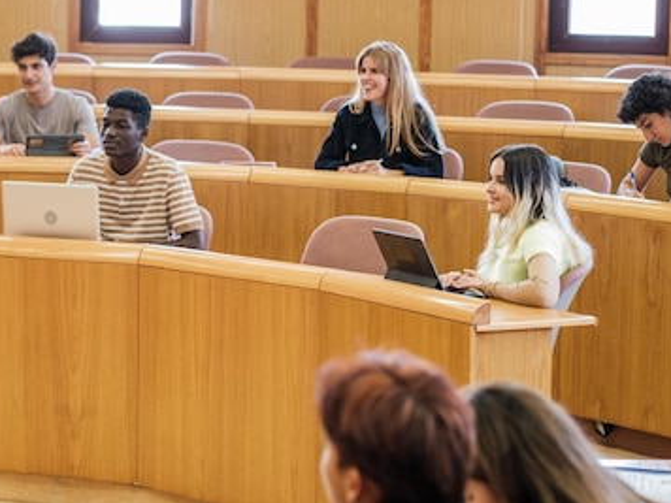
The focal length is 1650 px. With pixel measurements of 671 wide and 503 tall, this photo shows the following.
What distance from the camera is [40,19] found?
438 inches

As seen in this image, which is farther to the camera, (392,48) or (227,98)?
(227,98)

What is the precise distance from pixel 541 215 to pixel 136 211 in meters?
1.56

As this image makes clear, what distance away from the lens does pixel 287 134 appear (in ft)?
24.2

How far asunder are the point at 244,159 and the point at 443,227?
1.28 meters

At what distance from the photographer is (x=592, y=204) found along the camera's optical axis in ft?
18.0

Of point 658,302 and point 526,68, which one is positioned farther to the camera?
point 526,68

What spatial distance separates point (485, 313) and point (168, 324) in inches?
45.9

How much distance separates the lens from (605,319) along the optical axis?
17.9ft

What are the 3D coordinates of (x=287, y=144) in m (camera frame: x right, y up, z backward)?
(-0.21, 0.48, -7.38)

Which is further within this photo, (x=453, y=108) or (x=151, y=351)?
(x=453, y=108)

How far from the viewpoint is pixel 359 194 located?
6026 millimetres

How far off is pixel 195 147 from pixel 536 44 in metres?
4.60

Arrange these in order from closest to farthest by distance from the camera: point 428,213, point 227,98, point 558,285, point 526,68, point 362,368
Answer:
point 362,368 → point 558,285 → point 428,213 → point 227,98 → point 526,68

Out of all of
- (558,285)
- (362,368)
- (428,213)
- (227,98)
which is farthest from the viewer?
(227,98)

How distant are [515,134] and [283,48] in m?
4.48

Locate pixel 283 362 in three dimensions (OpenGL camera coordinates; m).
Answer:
(-0.14, -0.31, -4.56)

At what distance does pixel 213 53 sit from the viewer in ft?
36.5

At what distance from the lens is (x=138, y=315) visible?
16.0ft

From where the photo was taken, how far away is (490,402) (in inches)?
83.3

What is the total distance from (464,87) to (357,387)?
277 inches

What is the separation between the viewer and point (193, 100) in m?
8.25

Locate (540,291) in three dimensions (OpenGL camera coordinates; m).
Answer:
(0.56, -0.11, -4.55)
